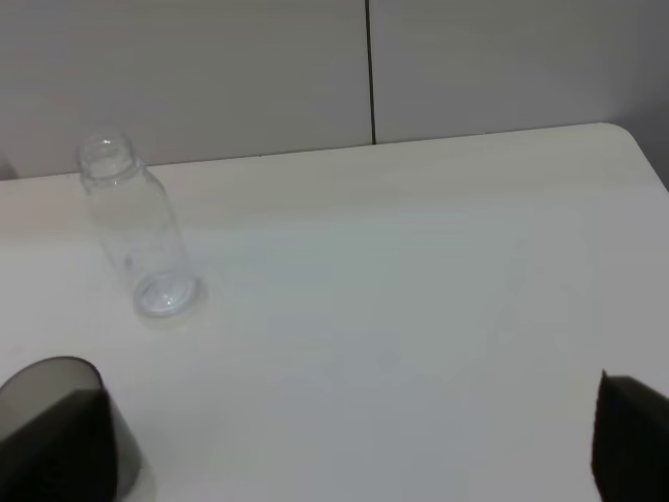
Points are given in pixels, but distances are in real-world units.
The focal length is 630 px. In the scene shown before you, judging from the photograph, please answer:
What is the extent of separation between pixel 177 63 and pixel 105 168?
0.235 metres

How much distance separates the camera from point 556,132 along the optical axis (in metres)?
0.703

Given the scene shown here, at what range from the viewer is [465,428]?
0.459 metres

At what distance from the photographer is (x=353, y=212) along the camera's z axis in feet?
2.087

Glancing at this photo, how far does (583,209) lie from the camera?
61.3 cm

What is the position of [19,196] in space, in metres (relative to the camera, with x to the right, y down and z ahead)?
(-0.339, -0.060, 0.687)

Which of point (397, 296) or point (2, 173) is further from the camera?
point (2, 173)

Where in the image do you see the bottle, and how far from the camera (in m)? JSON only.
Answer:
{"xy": [137, 241], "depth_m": 0.510}

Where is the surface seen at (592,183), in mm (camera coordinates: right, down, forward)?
(254, -68, 640)

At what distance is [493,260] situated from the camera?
1.884 ft

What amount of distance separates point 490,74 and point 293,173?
234mm

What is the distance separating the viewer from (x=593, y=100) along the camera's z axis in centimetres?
70.8

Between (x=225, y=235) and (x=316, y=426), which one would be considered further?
(x=225, y=235)

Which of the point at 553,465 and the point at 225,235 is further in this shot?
the point at 225,235

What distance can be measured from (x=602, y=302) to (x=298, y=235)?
0.277 m

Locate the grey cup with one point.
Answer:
(118, 451)

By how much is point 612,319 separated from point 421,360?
0.520 ft

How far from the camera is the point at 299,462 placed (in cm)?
45.0

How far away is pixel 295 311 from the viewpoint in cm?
55.0
